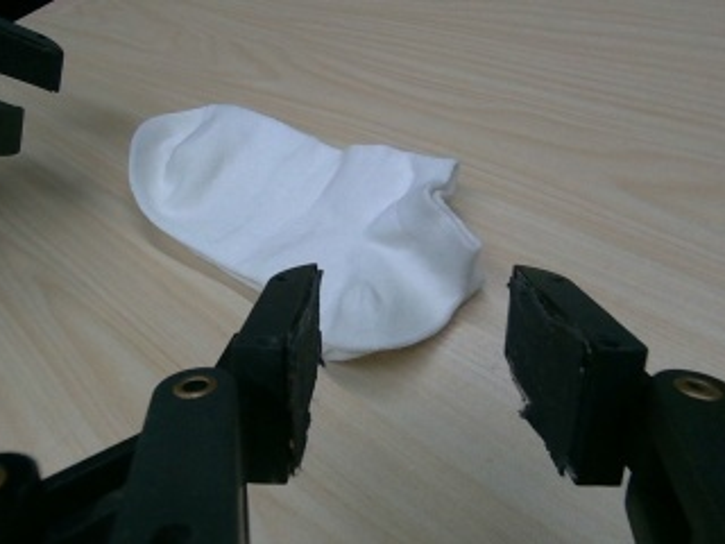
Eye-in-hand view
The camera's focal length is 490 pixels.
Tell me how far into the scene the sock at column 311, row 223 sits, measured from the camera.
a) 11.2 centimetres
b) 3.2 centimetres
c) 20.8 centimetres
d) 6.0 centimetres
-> c
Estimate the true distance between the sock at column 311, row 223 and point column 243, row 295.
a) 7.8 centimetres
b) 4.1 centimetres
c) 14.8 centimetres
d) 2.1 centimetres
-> b
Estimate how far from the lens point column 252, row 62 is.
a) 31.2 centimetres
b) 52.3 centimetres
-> a
